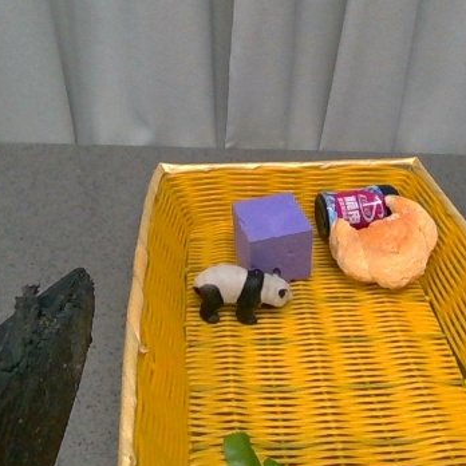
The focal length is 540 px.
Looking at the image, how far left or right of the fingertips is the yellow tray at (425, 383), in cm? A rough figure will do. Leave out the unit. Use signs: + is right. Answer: +11
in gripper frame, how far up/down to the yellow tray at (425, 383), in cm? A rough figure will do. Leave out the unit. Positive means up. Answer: -26
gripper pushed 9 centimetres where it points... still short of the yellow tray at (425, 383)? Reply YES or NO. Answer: YES.
